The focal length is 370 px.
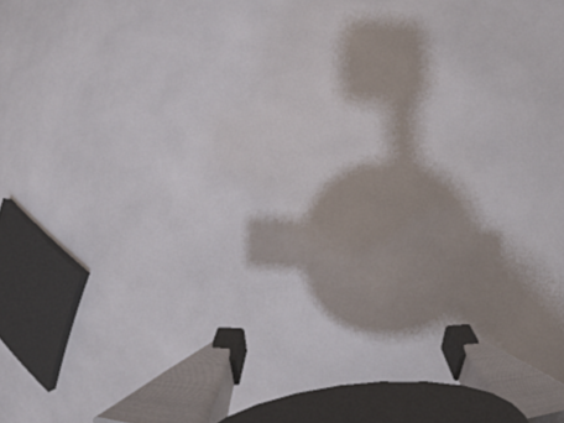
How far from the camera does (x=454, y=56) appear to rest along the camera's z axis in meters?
0.173

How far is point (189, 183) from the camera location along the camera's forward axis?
0.202 metres

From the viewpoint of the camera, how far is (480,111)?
0.169 m

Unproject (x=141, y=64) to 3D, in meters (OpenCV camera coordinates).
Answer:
(-0.091, -0.094, 0.215)

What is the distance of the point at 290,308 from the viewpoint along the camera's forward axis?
0.612ft

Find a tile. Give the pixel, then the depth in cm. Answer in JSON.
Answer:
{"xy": [30, 293], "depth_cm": 22.0}

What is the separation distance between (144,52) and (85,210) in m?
0.108

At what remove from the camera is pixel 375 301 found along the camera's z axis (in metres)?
0.177

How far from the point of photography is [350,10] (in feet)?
0.613

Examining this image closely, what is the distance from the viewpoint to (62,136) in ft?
0.748

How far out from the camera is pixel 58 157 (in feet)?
0.747

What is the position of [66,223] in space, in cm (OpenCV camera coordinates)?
(-14.7, 0.6, 22.3)

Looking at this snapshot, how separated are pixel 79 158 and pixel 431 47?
226mm
